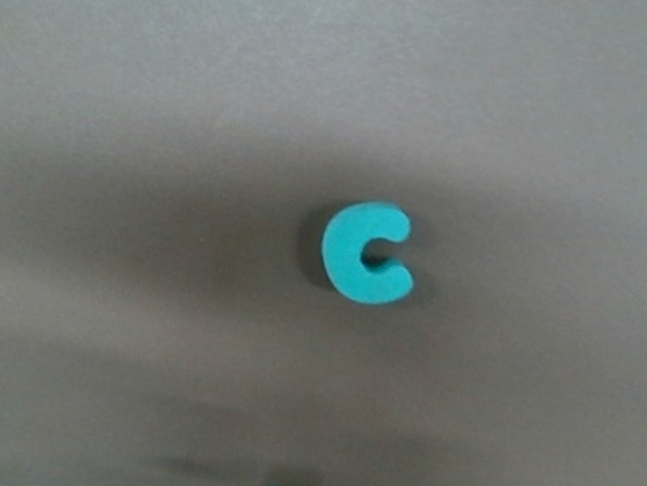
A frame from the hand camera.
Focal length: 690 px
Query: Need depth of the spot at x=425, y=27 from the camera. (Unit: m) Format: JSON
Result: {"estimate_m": 0.165}
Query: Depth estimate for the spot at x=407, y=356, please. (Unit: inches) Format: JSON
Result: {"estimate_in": 7.3}
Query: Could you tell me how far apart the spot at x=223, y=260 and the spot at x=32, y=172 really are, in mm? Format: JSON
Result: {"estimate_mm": 51}
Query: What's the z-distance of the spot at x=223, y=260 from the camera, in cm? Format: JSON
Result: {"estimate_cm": 17.4}
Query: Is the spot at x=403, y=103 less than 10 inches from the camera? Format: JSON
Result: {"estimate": true}
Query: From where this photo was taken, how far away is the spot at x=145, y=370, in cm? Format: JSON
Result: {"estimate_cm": 17.9}
